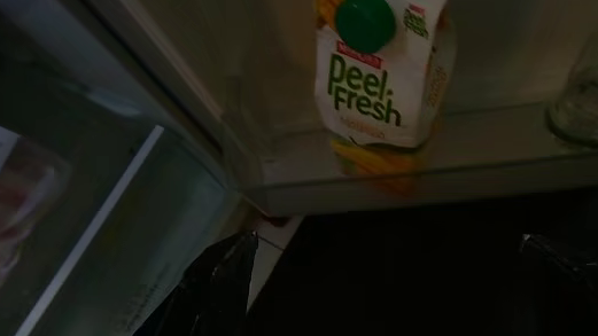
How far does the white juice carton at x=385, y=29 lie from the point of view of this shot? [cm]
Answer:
Roughly 19.4 centimetres.
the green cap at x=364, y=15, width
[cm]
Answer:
Roughly 2.5 centimetres.
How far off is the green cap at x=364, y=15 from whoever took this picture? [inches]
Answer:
Roughly 7.5 inches.
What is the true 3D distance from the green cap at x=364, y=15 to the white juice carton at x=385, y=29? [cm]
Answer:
Roughly 1.0 centimetres.
